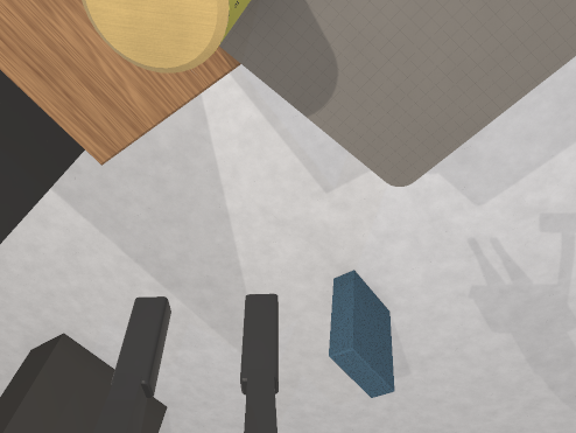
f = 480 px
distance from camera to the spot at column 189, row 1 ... 20 cm
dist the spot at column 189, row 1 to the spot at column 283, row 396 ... 200 cm
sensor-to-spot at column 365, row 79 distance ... 34 cm
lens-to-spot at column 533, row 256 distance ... 140 cm
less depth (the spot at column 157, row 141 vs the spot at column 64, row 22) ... the spot at column 64, row 22
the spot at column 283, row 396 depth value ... 201 cm
